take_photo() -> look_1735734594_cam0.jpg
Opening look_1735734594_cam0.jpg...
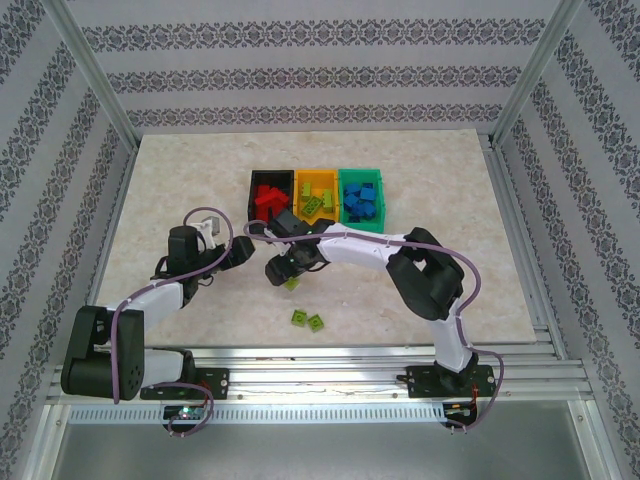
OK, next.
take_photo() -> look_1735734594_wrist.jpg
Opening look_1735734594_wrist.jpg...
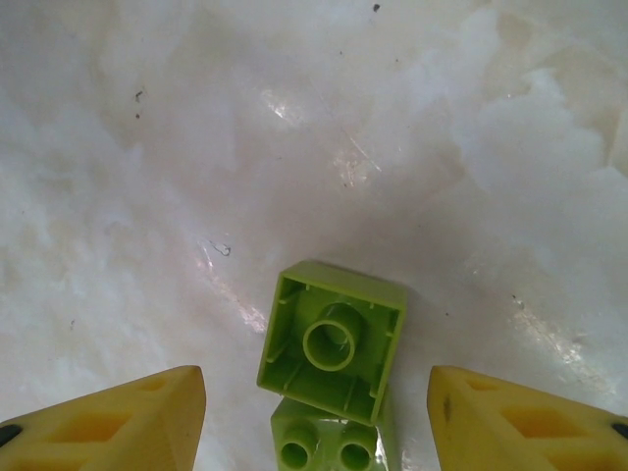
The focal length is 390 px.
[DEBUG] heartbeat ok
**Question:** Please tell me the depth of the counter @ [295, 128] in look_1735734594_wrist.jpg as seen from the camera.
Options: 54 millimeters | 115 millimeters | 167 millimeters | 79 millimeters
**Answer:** 115 millimeters

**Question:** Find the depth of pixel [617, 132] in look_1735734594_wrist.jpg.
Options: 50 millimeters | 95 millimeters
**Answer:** 95 millimeters

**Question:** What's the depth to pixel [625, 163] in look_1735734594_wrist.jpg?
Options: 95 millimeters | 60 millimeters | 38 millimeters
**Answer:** 95 millimeters

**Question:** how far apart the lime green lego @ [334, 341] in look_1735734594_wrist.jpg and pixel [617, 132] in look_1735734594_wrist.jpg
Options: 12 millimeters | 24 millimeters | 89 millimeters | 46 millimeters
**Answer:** 89 millimeters

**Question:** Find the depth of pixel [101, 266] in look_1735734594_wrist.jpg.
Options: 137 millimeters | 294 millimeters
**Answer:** 137 millimeters

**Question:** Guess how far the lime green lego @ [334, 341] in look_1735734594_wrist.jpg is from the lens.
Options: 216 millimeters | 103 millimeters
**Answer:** 103 millimeters

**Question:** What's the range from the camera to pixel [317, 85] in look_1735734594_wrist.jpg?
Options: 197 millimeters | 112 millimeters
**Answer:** 112 millimeters

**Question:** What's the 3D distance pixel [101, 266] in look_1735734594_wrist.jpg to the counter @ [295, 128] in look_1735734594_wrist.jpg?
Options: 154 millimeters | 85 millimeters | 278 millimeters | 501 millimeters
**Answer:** 85 millimeters

